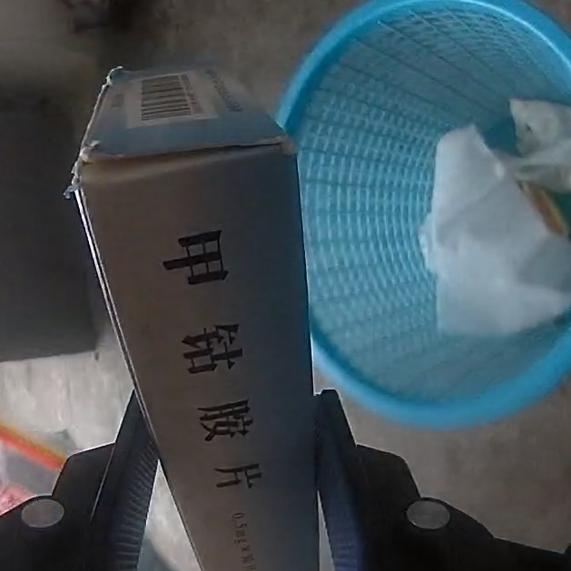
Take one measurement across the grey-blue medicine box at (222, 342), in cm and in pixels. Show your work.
Actual span ≈ 2.9 cm
Edges: (122, 351), (309, 335)
Apparent span = sqrt((309 - 122)^2 + (351 - 335)^2) = 188 px
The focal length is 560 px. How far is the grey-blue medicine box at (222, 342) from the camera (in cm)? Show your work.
Distance from the camera = focal length * actual span / apparent span = 560 * 2.9 / 188 = 8.6 cm
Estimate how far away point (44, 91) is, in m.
1.22
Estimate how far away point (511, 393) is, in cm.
25.8
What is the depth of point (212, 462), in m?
0.10
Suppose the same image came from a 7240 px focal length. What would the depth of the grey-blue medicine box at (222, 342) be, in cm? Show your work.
Distance from the camera = focal length * actual span / apparent span = 7240 * 2.9 / 188 = 111.7 cm
